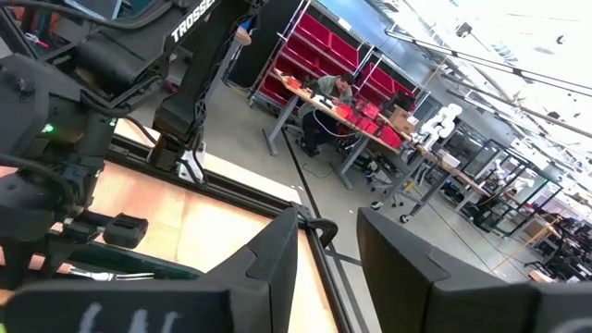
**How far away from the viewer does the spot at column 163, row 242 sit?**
0.46 m

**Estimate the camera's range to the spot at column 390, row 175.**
3.77 m

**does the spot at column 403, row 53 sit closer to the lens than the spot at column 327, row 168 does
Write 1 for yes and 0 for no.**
0

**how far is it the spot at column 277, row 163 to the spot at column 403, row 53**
3.04 m

